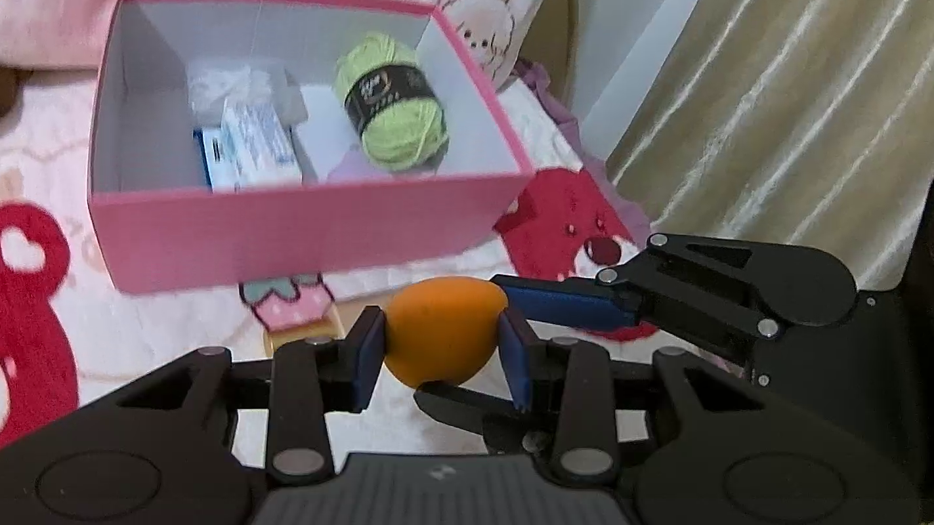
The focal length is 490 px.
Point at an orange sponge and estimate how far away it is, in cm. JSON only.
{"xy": [440, 320], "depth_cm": 15.2}
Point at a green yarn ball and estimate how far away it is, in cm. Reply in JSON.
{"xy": [407, 133], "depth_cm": 38.5}
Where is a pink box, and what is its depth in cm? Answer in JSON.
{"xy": [166, 231], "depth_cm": 23.3}
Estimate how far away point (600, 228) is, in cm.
48.5
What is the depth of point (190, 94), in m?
0.35
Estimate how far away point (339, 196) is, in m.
0.27
